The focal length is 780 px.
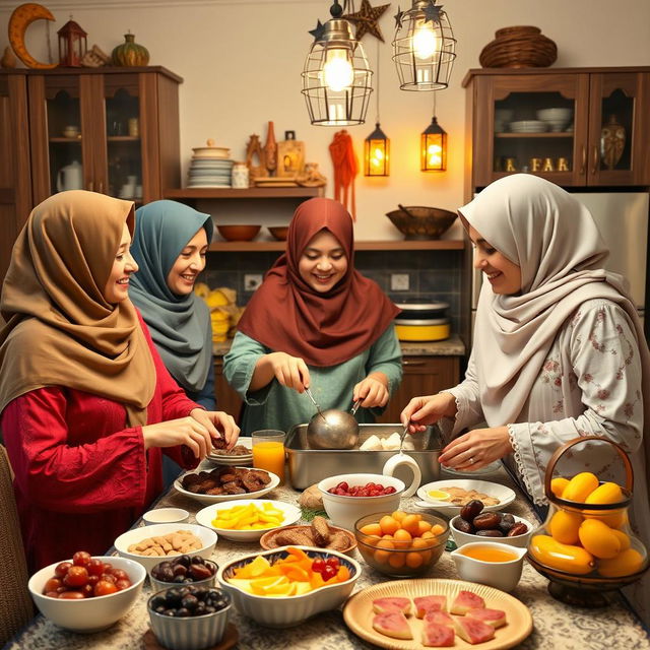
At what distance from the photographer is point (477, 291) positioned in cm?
404

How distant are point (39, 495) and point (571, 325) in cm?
125

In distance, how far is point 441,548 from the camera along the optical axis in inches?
55.6

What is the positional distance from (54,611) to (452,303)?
3675mm

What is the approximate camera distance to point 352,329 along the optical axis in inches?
109

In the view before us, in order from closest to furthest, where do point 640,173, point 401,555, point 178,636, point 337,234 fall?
point 178,636
point 401,555
point 337,234
point 640,173

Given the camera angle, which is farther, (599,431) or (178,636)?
(599,431)

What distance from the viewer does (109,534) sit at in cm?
186

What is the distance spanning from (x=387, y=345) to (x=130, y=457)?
4.32 feet

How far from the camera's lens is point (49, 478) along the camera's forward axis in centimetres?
163

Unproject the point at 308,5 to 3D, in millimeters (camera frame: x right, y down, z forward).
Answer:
(-95, -1808, 4430)

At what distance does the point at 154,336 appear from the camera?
8.54 feet

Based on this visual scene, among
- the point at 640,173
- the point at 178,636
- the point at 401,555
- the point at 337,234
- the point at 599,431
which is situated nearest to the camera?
the point at 178,636

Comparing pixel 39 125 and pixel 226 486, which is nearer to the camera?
pixel 226 486

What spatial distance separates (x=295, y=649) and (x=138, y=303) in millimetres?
1630

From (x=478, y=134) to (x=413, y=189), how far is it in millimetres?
599

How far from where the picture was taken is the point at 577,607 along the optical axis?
1.32 m

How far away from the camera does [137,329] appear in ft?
6.75

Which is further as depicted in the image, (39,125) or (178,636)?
(39,125)

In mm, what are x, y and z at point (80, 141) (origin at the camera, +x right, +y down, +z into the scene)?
(-1344, -1008, 4305)

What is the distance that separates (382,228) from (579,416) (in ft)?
9.51

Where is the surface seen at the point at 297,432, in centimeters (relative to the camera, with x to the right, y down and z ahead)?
(-8, 29, 214)

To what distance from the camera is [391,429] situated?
216cm
